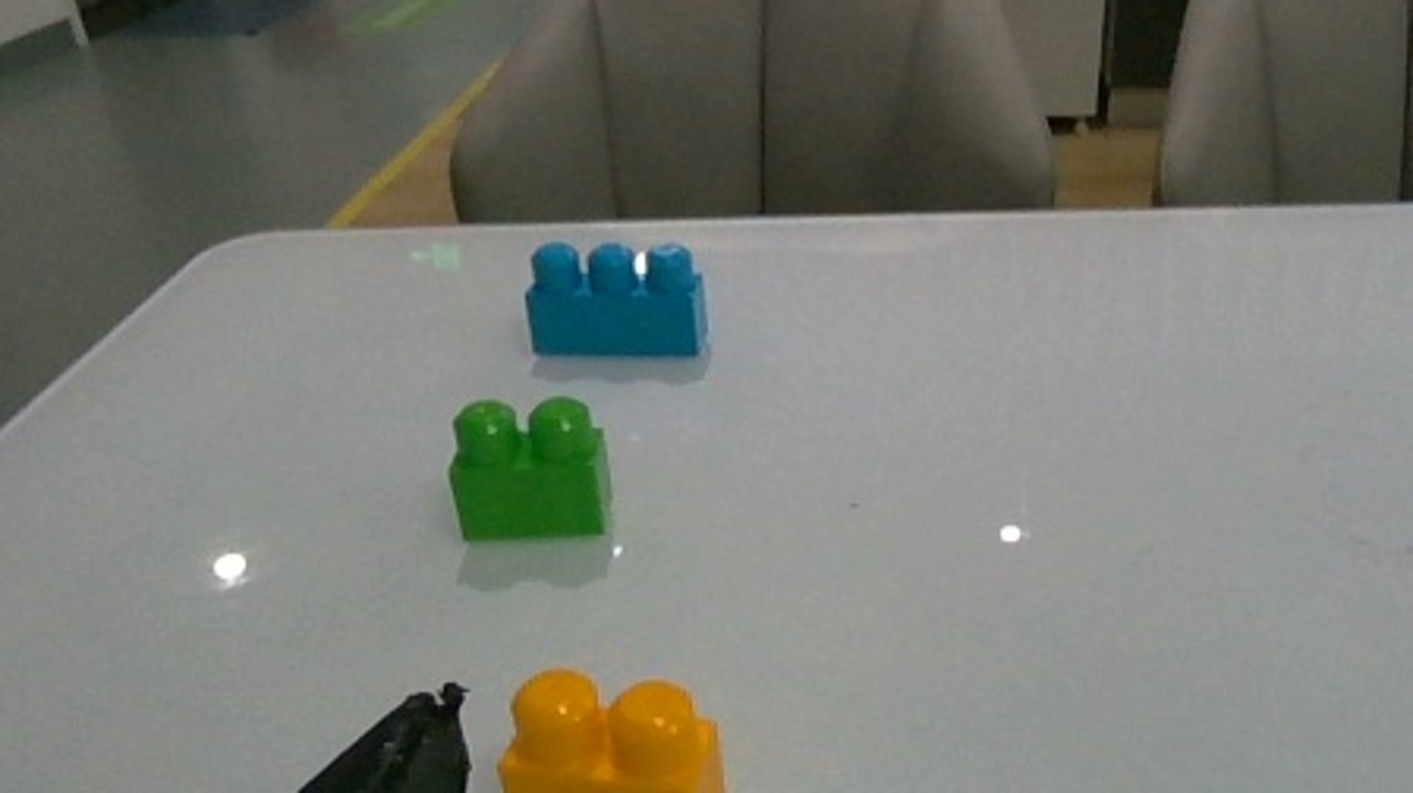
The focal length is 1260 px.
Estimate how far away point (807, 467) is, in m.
0.609
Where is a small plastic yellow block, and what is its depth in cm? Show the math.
Position in the image: (624, 781)
Edge pixels: (507, 752), (722, 783)
Size in pixels = √((722 - 507)² + (783 - 752)²) = 217 px
Actual size ≈ 6.8 cm
Depth = focal length × actual size / size in pixels = 1260 × 6.8 / 217 = 39.5 cm
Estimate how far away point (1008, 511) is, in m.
0.572
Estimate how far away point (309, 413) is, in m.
0.670
